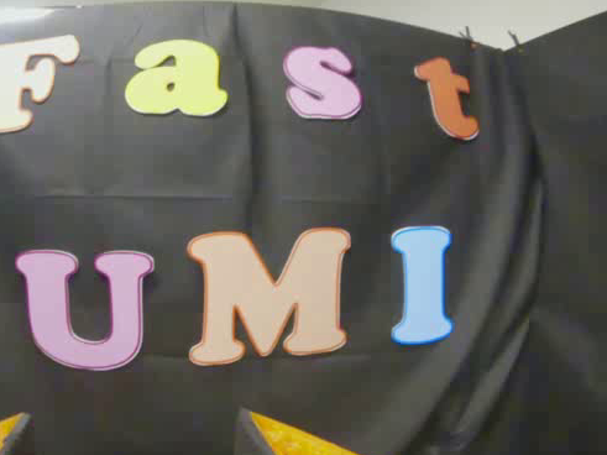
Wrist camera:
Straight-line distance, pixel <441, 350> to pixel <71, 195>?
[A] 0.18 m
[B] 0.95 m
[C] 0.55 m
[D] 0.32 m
B
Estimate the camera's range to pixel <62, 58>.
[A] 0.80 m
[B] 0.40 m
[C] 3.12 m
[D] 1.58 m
A
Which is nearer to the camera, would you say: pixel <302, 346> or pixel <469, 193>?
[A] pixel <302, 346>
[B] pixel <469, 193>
A
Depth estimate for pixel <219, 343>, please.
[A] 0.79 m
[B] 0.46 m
A
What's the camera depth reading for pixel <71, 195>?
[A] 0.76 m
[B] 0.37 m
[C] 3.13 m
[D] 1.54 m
A
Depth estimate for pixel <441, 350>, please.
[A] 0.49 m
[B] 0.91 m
B
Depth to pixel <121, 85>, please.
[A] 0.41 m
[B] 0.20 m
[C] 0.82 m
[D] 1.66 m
C
